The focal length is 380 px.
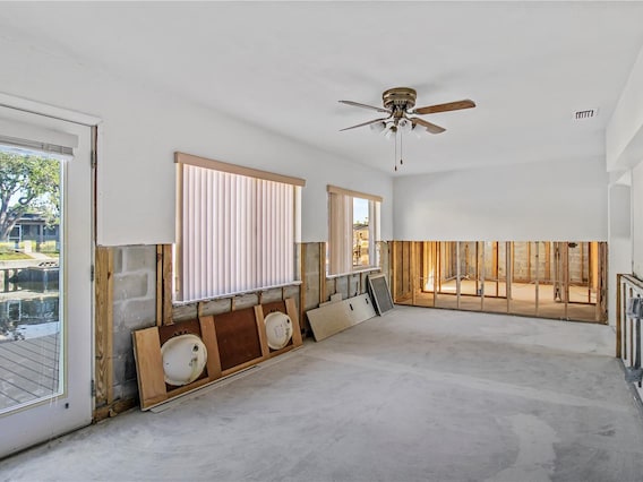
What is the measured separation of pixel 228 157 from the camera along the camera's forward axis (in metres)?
4.07

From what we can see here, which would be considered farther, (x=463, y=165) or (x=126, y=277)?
(x=463, y=165)

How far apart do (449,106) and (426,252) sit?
5874 mm

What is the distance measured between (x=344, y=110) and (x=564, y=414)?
129 inches

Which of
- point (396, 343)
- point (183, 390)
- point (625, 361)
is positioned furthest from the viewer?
point (396, 343)

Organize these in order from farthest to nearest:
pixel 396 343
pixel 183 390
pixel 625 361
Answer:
pixel 396 343
pixel 625 361
pixel 183 390

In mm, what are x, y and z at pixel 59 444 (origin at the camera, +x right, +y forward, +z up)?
(-1777, 2629, -1378)

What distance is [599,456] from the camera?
2416 millimetres

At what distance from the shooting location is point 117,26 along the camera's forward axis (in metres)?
2.36

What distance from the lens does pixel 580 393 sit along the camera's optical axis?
11.1 ft

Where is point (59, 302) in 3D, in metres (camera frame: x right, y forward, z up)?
(-1.90, 2.81, -0.45)

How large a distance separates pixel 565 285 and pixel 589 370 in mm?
2877

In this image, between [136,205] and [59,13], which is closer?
[59,13]

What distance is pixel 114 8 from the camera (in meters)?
2.17

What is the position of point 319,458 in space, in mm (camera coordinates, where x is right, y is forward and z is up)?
(-10, 2430, -1377)

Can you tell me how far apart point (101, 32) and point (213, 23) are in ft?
2.43

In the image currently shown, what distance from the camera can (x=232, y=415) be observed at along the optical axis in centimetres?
301

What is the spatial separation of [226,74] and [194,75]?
263 millimetres

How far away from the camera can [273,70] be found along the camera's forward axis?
2.98 meters

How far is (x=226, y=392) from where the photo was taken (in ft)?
11.4

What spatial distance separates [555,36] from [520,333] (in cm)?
431

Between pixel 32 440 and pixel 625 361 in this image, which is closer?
pixel 32 440

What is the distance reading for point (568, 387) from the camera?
11.5ft
